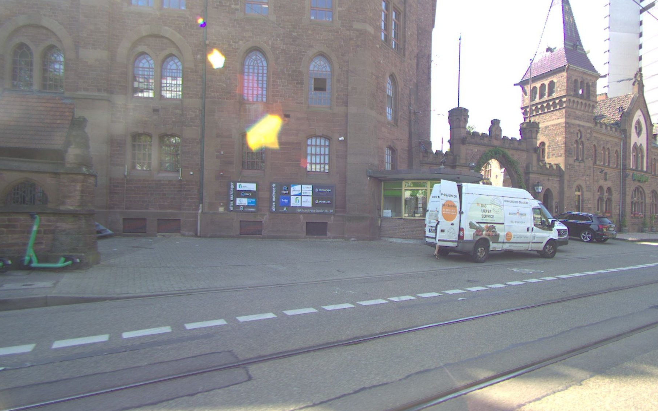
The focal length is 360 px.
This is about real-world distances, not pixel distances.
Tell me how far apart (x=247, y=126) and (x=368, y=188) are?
6155 mm

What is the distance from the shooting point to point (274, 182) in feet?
54.4

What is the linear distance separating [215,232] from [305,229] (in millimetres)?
4056

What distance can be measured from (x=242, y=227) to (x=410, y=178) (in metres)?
8.00

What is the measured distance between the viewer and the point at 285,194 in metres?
16.6

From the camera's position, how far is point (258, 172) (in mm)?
16611

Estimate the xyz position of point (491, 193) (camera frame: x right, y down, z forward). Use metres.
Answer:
(5.61, -0.40, 12.27)

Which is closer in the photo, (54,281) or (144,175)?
(54,281)

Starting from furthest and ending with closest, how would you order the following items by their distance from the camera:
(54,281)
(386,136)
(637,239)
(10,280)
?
(637,239), (386,136), (54,281), (10,280)

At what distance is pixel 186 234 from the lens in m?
16.0

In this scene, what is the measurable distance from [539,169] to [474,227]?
1741 centimetres

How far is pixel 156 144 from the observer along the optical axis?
54.6 feet

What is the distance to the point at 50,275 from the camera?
23.7ft

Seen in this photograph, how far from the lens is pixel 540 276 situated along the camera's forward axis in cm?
873

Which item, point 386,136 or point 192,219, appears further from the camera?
point 386,136

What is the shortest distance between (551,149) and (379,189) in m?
17.6

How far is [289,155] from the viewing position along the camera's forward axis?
16692 mm

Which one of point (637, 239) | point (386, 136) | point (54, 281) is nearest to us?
point (54, 281)

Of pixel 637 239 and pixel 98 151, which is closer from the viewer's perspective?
pixel 98 151

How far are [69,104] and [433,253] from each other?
16.2m

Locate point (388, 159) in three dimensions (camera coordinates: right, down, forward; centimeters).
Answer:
(322, -239, 1947)

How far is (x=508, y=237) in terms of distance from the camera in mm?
12547

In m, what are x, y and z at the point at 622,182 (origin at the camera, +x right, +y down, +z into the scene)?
(25.17, -1.88, 30.11)
